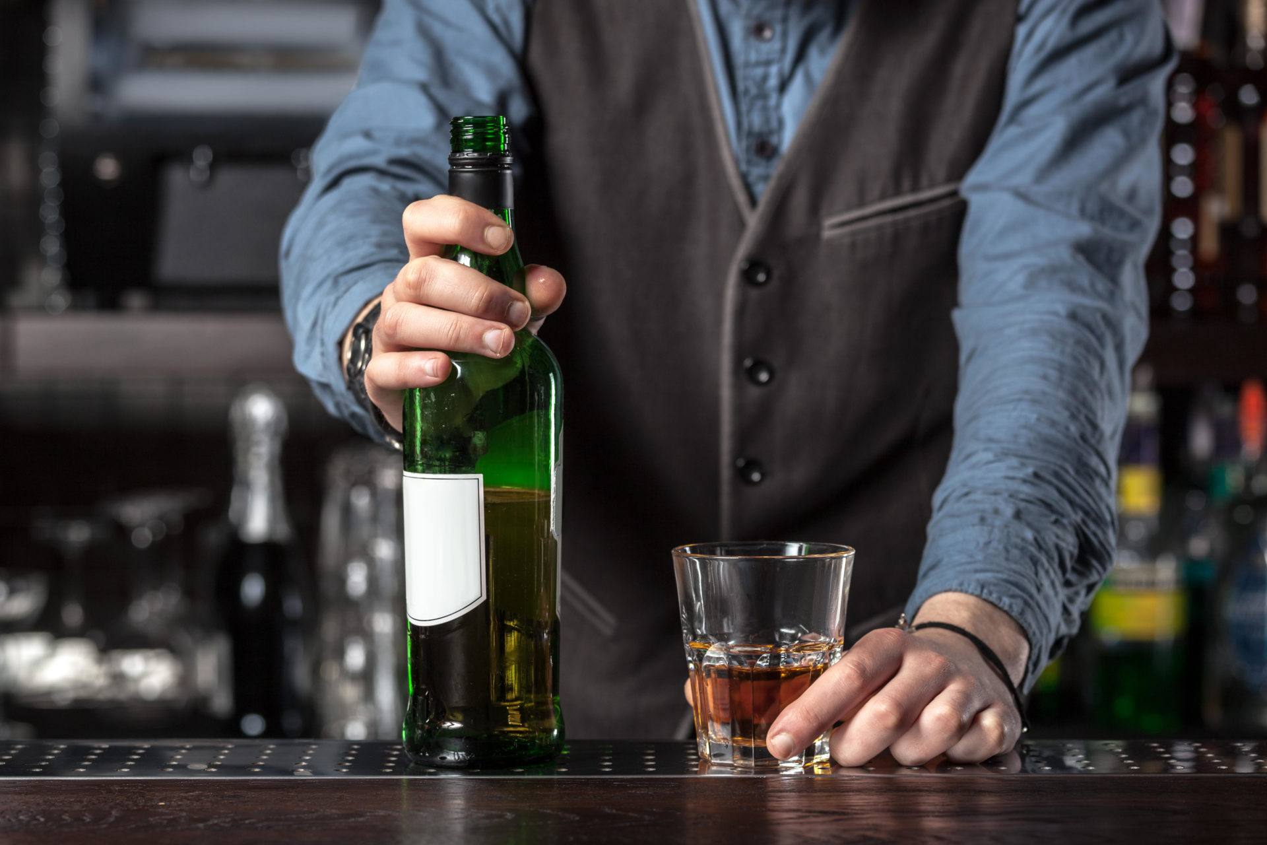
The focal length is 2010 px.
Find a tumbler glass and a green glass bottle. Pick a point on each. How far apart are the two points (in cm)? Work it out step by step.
Tumbler glass: pixel (759, 638), depth ~ 86.9 cm
Green glass bottle: pixel (483, 522), depth ~ 85.4 cm
Difference in the image plane ~ 12.9 cm
Depth difference = 86.9 - 85.4 = 1.5 cm
Distance = sqrt(difference in the image plane**2 + depth difference**2) = sqrt(12.9**2 + 1.5**2) = 13.0 cm
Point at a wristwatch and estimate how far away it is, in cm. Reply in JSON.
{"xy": [357, 371], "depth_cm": 106.2}
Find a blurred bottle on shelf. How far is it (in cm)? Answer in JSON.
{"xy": [1139, 593], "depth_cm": 173.4}
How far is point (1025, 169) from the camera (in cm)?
124.2
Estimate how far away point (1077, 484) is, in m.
1.08
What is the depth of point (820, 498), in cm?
130.4
